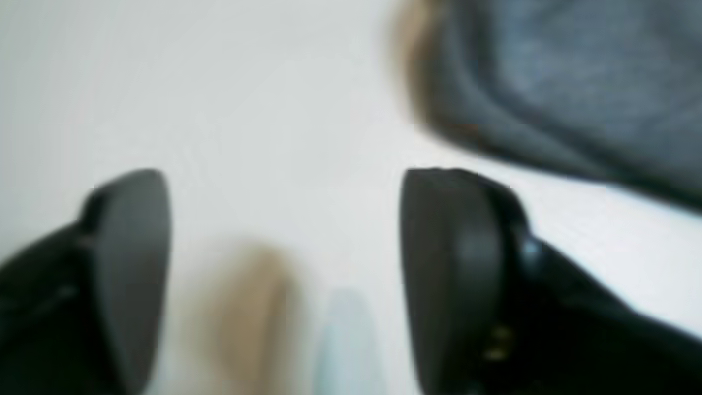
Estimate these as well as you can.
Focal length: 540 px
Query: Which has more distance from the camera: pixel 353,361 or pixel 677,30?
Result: Pixel 677,30.
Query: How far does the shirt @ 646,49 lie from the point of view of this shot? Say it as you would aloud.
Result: Seventeen centimetres.
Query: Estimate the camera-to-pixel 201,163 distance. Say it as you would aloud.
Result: Seventeen centimetres.
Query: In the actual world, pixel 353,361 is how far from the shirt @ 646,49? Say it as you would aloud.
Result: Thirteen centimetres.
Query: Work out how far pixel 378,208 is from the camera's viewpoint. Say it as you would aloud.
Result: Sixteen centimetres.
